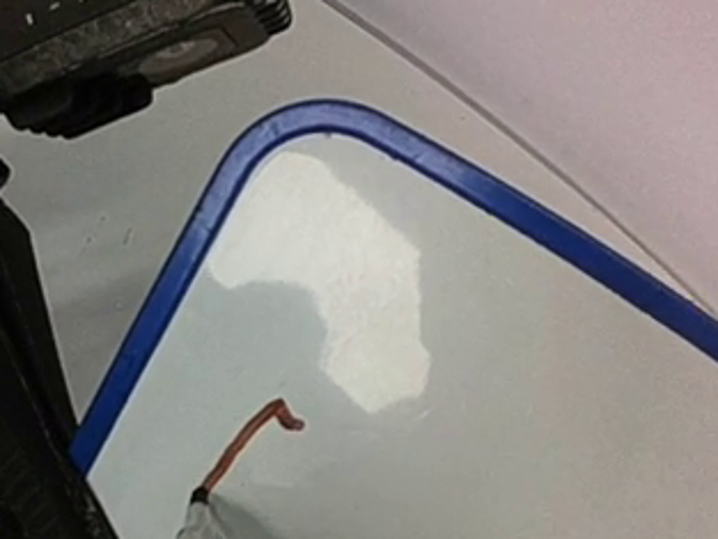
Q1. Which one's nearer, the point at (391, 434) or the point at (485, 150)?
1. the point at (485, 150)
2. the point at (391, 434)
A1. 2

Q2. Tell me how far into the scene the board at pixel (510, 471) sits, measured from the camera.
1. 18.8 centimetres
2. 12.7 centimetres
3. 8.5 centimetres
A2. 2

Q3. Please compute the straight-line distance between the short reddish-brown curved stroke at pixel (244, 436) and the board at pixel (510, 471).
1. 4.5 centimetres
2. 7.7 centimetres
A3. 1

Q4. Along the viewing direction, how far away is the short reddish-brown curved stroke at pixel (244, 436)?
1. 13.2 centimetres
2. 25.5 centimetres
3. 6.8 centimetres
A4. 1

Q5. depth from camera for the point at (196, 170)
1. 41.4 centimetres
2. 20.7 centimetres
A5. 1

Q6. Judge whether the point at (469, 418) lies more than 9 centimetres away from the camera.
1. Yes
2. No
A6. 1

